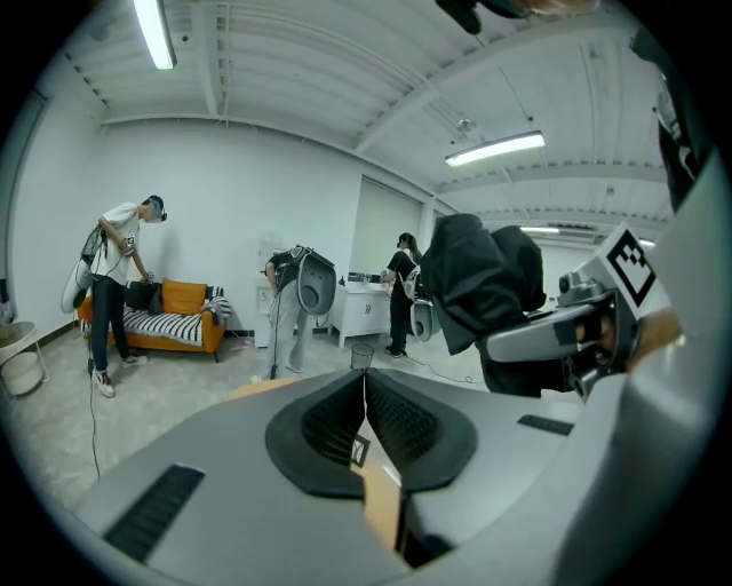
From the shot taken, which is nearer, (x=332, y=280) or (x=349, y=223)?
(x=332, y=280)

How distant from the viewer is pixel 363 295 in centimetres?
217.5

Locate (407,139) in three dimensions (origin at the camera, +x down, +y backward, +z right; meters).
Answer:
(-2.035, -1.859, 0.597)

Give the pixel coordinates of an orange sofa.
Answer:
(170,324)

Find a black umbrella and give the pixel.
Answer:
[482,276]

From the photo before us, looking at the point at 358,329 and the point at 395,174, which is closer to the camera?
the point at 358,329

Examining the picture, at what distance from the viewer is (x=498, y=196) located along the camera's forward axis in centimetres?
273.3

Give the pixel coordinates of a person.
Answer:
[113, 276]

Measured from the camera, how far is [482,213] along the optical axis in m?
3.82

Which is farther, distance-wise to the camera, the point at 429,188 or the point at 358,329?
the point at 429,188

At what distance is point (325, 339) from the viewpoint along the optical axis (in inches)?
90.85

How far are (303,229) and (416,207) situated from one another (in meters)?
2.35

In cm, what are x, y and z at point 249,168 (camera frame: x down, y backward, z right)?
(-144.8, -159.7, -135.9)

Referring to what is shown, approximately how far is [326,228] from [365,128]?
4.761 feet

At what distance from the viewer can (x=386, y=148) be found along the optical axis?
2.15 m

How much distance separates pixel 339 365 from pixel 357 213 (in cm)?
217.3

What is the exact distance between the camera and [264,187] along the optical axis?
5.729 ft

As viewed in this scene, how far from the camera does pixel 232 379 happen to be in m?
1.19

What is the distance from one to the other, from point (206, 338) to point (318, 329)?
1.46 m

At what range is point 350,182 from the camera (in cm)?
232.5

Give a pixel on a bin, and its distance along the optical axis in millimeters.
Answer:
[360,358], 1613 millimeters
